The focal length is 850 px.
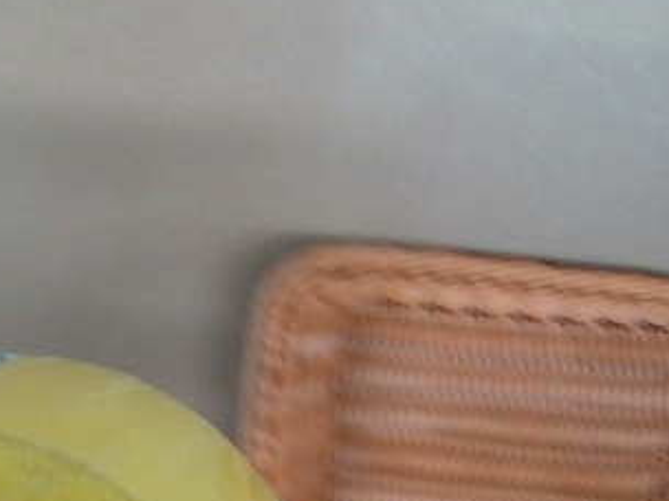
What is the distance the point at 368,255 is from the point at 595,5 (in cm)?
14.8

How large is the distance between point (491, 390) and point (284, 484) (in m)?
0.110

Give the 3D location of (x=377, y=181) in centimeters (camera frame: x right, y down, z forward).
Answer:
(1.9, -3.1, 39.5)

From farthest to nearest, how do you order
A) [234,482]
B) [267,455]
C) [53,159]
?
[53,159]
[267,455]
[234,482]

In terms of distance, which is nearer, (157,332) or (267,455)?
(267,455)

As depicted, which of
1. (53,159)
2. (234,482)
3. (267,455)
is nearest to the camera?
(234,482)

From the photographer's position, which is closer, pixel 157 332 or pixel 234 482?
pixel 234 482

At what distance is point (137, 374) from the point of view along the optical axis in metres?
0.413

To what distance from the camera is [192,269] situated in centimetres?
40.3

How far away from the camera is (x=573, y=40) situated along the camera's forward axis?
38.4cm

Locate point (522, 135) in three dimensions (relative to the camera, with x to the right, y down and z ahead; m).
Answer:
(0.084, -0.051, 0.391)

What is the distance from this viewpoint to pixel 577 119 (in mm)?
390

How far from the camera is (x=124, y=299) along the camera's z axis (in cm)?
40.6

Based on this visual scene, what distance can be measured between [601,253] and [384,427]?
0.435 ft

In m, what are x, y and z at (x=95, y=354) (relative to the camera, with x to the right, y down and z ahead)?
(-0.117, 0.051, 0.412)

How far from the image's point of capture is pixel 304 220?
15.70 inches

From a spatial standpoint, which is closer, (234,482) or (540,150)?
(234,482)

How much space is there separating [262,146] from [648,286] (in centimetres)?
17.9

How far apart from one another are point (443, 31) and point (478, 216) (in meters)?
0.083

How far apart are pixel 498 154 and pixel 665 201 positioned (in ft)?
0.264

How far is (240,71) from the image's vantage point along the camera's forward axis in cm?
38.7

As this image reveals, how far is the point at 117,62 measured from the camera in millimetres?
386

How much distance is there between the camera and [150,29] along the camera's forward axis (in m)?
0.384
